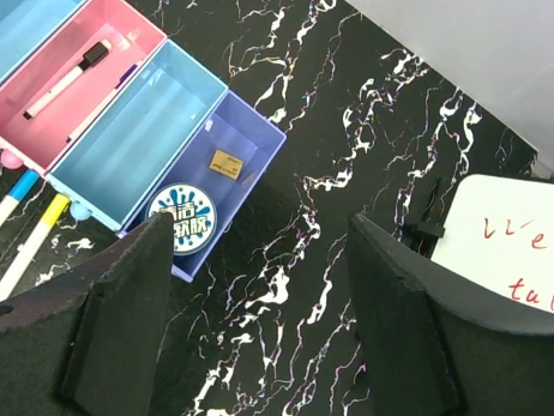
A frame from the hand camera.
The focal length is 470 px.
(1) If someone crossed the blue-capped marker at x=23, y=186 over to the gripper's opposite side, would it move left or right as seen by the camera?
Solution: right
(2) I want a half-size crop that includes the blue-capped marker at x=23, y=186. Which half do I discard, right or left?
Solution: right
